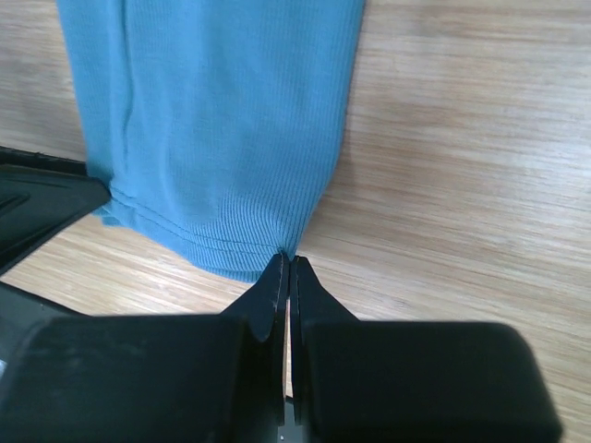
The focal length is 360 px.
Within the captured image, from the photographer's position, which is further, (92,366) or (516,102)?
(516,102)

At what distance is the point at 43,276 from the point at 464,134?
0.30 m

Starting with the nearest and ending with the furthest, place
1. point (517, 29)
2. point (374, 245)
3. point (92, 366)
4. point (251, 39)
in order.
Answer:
1. point (92, 366)
2. point (517, 29)
3. point (251, 39)
4. point (374, 245)

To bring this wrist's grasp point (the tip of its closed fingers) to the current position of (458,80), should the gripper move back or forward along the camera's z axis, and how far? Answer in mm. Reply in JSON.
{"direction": "back", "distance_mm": 28}

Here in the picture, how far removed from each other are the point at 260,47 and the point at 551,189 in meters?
0.12

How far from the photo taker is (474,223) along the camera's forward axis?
0.454 feet

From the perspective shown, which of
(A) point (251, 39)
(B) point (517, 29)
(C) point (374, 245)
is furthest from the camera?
(C) point (374, 245)

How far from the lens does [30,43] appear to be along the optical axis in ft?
0.61

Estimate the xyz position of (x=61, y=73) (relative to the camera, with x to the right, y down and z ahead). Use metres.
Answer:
(-0.123, -0.077, 0.187)

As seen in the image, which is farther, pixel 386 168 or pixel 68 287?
pixel 68 287

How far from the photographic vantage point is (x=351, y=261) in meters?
0.17

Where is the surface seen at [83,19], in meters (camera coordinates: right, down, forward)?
(-0.099, -0.093, 0.165)

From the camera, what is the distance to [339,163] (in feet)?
0.49

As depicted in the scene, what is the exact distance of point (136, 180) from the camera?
184 millimetres

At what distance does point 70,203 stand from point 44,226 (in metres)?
0.02

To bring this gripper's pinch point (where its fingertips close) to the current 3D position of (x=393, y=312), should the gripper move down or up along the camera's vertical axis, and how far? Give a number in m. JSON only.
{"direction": "down", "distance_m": 0.025}

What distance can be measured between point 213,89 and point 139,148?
0.05m

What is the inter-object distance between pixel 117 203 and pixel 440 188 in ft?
0.53

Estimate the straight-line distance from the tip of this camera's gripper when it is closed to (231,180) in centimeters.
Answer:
4.4

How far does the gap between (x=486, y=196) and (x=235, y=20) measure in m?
0.12

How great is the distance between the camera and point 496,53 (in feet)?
0.38

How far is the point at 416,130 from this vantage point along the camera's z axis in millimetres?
133

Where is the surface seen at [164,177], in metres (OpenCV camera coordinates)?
(-0.063, -0.021, 0.171)

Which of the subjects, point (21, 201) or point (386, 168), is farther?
point (21, 201)

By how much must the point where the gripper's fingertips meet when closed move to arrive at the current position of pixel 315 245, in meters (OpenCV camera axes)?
(0.011, -0.006, 0.021)

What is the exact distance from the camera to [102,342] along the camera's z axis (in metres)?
0.03

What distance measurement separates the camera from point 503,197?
5.14 inches
